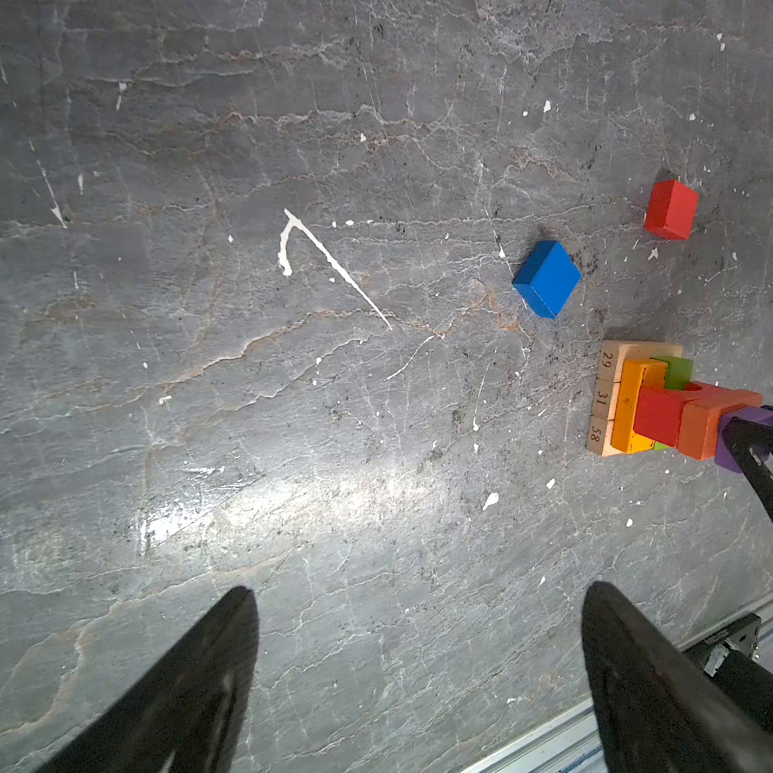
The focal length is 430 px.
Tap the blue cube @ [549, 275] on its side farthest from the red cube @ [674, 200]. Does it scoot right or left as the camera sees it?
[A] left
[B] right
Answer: B
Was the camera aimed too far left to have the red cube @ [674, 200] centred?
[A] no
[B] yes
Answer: B
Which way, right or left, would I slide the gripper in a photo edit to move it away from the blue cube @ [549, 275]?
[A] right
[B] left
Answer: B
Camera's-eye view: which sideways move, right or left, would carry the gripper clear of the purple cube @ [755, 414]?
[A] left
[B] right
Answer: A
